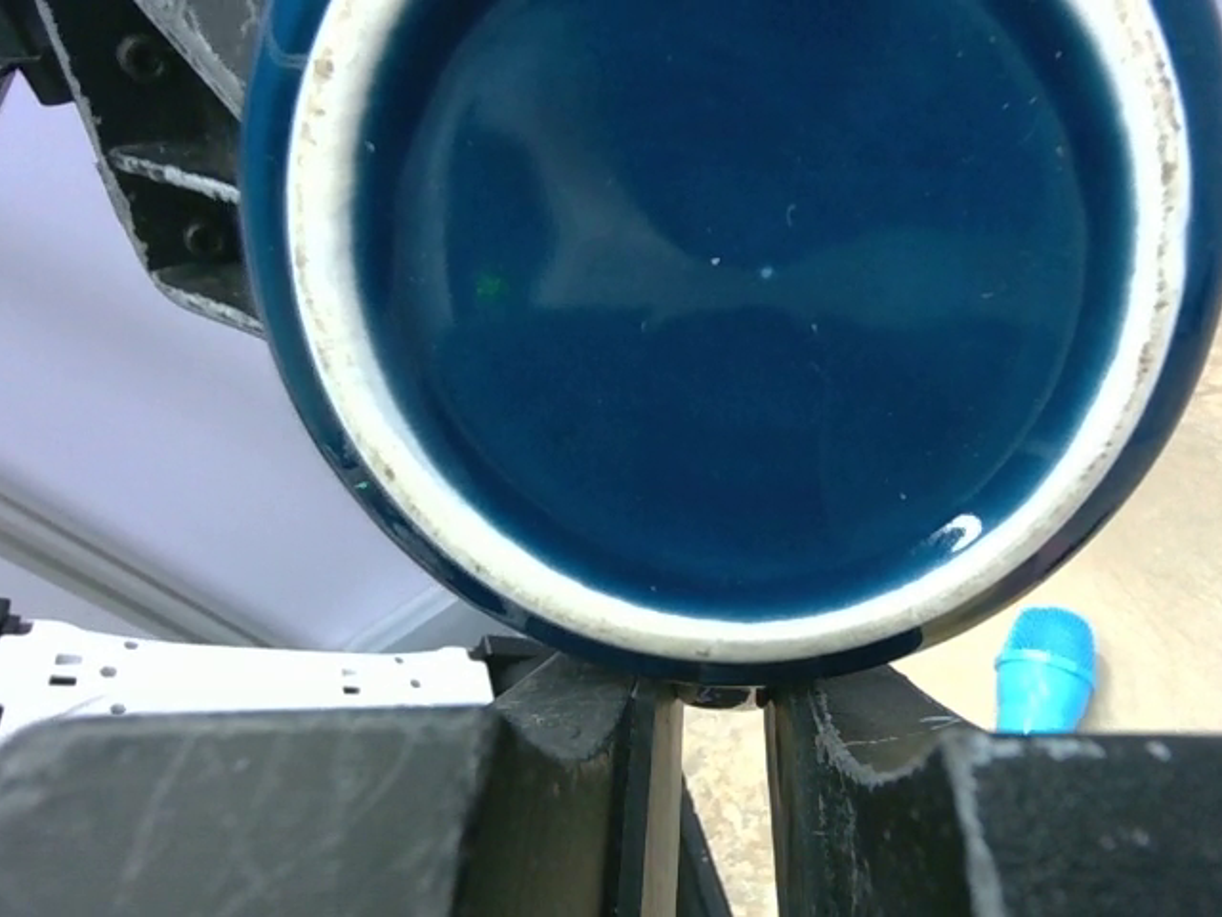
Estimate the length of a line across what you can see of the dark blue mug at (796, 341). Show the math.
Physical size ≈ 8.7 cm
Endpoints: (272, 341), (1209, 341)
Size in pixels = 1209 - 272 = 937 px
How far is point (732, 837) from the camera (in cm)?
47.7
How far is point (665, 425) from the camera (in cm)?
9.1
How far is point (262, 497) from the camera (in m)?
0.63
